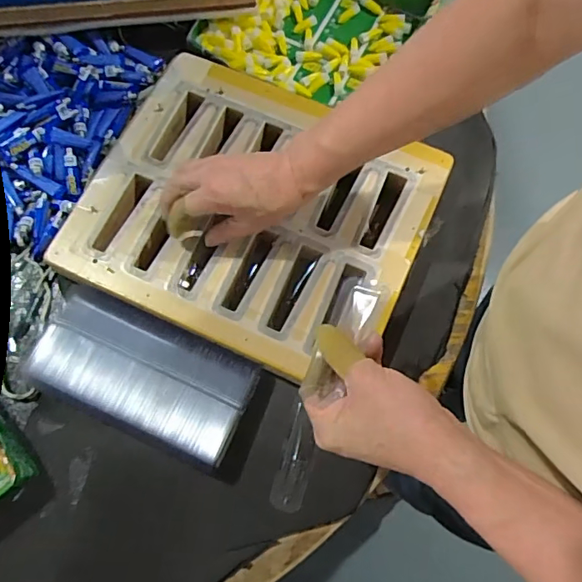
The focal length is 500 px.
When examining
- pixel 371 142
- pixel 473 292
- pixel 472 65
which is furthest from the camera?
pixel 473 292

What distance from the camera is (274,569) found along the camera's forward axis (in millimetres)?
459

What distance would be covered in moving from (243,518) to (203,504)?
40mm

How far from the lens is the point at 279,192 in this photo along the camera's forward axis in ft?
1.45

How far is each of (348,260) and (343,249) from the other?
1.2 cm

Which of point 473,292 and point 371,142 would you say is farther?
point 473,292

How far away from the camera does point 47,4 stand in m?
0.57

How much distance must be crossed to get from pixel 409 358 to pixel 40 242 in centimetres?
41.0

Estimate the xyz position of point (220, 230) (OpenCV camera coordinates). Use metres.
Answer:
(-0.068, -0.058, 0.480)

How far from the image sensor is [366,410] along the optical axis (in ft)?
1.08

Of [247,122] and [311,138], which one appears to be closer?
[311,138]

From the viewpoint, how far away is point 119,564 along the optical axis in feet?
1.49

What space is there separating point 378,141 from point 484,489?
0.27 metres

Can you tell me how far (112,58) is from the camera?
599 mm

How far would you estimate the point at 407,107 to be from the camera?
38.8 cm

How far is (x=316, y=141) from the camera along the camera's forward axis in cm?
43.3

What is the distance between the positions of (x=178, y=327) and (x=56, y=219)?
0.605 ft

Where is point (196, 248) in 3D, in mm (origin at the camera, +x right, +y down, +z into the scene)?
(-96, -43, 503)

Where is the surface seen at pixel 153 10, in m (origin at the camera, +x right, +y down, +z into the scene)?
(-0.163, -0.333, 0.590)

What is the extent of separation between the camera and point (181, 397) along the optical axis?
47.2cm

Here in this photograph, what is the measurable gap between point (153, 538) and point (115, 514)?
42mm

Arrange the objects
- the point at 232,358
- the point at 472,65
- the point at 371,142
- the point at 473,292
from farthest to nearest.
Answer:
the point at 473,292
the point at 232,358
the point at 371,142
the point at 472,65

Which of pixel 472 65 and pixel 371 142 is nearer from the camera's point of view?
pixel 472 65
